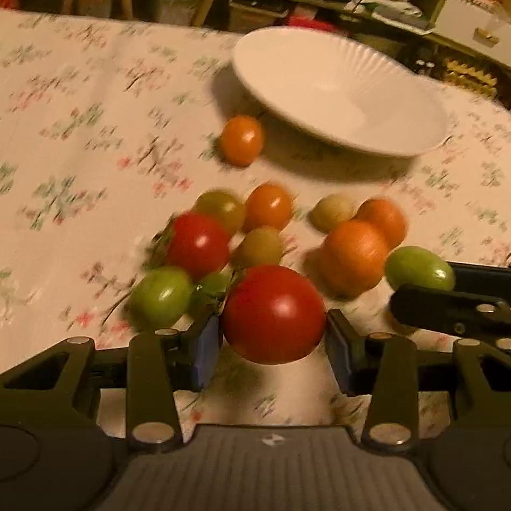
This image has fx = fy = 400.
Prompt: gripper aperture needed for the large red tomato located at (274, 313)?
Response: About 3.7 cm, judging by the image.

Prompt: Compare the floral tablecloth located at (15, 135) with the large red tomato located at (274, 313): which one is closer to the camera?
Response: That's the large red tomato.

